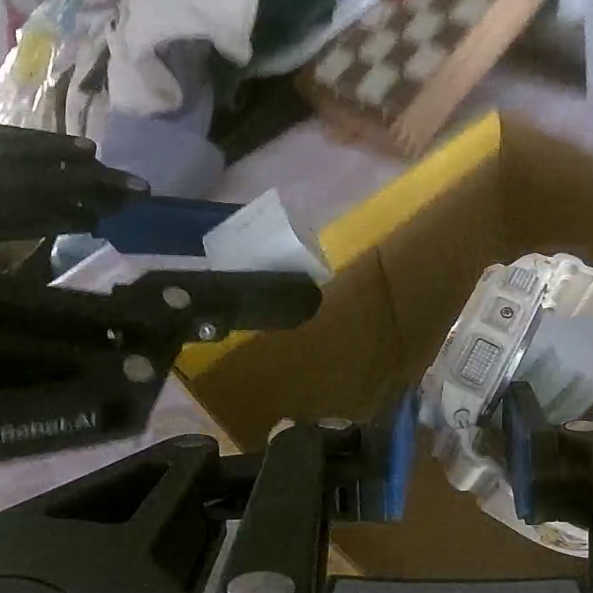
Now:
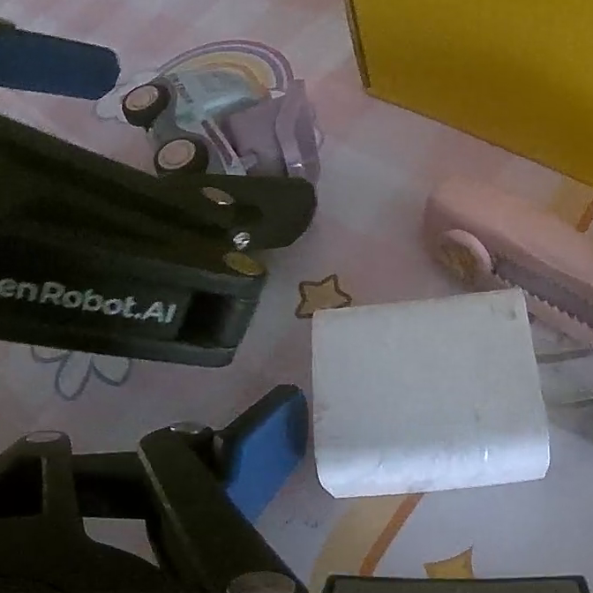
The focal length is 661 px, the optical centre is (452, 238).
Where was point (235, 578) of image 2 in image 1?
on the gripper
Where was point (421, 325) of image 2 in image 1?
out of view
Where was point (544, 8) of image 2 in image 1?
hidden
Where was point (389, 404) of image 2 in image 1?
out of view
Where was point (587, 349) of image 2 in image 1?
out of view
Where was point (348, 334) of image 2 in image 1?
out of view
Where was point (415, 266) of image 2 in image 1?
out of view
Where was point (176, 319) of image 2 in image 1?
on the gripper
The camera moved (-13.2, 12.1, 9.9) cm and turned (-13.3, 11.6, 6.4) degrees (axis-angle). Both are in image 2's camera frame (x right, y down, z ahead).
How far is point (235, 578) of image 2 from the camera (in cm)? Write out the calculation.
In image 1: it moves with the camera, so can't triangulate
Depth: about 5.6 cm
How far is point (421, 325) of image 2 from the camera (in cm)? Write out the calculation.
In image 1: out of view, so can't triangulate
Depth: about 14.8 cm
